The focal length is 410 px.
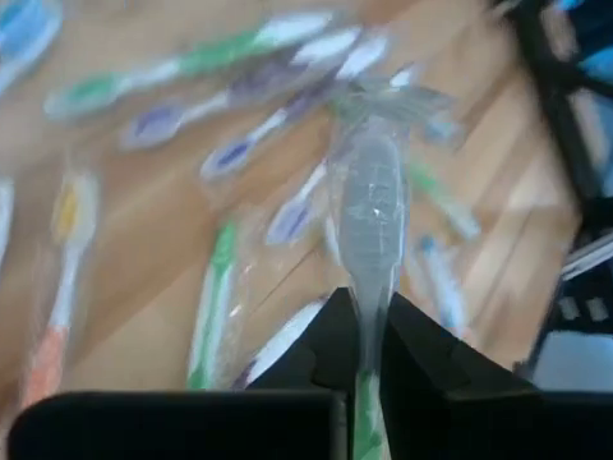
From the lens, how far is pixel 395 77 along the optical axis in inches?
13.12

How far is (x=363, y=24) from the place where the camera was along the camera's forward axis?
316 mm

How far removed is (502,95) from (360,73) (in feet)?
0.800

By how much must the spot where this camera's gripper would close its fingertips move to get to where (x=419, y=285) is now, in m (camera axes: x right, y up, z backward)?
(0.072, -0.023, -0.209)

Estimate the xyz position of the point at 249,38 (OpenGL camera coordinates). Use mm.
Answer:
(-33, 112, -245)

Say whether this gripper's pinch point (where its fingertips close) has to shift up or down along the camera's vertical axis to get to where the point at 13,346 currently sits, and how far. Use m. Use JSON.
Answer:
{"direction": "down", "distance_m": 0.026}

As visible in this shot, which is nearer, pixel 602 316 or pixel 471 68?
pixel 471 68

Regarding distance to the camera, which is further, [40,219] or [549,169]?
[549,169]

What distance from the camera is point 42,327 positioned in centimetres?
17.4

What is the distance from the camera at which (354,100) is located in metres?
0.297

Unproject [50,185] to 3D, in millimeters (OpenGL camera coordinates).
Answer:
(-108, 19, -181)

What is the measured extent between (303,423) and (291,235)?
0.726ft

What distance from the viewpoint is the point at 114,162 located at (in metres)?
0.197

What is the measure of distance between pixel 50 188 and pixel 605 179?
0.673 metres

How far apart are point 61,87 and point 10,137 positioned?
0.102ft

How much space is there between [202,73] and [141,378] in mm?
158

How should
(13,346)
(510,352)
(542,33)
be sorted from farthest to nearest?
(542,33) > (510,352) > (13,346)

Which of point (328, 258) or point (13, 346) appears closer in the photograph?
point (13, 346)

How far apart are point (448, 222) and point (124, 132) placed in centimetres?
26.8

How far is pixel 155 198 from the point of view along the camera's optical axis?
0.207 metres

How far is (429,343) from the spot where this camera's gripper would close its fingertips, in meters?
0.037

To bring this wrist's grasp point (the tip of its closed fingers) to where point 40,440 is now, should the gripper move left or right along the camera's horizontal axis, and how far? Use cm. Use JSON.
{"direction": "left", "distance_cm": 3.9}

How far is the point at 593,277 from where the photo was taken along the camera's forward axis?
60.5 cm

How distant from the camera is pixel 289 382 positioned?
59 mm

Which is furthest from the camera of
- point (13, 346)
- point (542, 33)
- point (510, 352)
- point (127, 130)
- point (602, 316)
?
point (602, 316)

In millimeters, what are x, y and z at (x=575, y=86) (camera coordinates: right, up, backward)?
(323, 173, -475)

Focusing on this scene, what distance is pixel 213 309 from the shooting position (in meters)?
0.219
